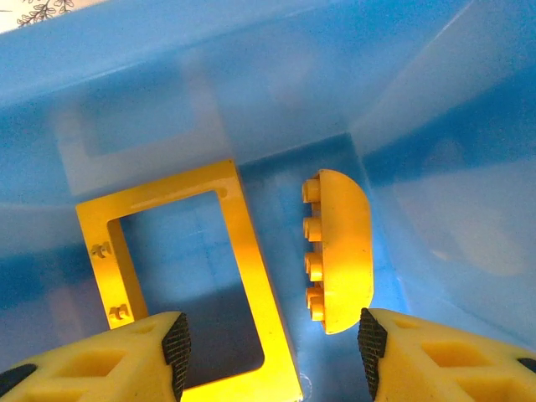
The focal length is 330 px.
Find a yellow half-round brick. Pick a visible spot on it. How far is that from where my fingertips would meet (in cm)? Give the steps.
Where the fingertips would meet: pixel (274, 325), depth ≈ 9.3 cm
Yellow half-round brick: pixel (342, 249), depth ≈ 12.3 cm
Ahead = object depth − fingertip depth = 12.3 − 9.3 = 3.0 cm
Right of the fingertips ≈ 2.6 cm
Down from the fingertips ≈ -1.7 cm
Total distance = √(ahead² + right² + down²) = √(3.0² + 2.6² + (-1.7)²) = 4.3 cm
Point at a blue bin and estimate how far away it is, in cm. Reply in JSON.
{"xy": [435, 193], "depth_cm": 9.8}
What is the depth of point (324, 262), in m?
0.12
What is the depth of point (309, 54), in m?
0.07
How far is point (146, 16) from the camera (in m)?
0.05
